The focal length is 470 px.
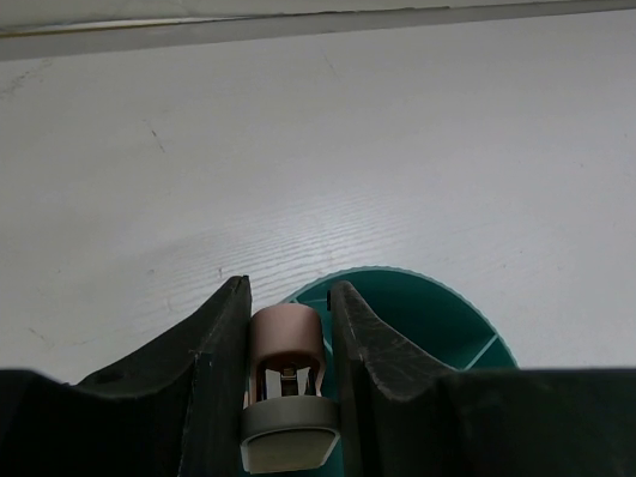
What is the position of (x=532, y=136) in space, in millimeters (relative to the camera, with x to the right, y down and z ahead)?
(193, -92, 423)

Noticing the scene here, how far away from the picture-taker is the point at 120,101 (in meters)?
0.290

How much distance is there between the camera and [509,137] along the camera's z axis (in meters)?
0.411

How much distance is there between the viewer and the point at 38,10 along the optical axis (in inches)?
11.36

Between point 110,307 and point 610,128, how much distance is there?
0.484 meters

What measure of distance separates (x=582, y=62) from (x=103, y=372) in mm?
554

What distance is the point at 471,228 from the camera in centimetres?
36.3

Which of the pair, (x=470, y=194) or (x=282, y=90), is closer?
(x=282, y=90)

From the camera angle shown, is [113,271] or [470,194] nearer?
[113,271]

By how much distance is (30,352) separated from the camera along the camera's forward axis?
0.760ft

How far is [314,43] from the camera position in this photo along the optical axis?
14.22 inches

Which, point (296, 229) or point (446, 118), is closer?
point (296, 229)

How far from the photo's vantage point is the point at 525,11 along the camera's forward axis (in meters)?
0.484

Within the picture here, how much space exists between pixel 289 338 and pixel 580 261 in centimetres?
35.9

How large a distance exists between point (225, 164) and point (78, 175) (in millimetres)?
87

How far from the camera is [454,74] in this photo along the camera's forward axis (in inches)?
16.13

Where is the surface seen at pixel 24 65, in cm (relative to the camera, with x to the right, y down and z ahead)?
(-17.6, -10.3, 27.5)
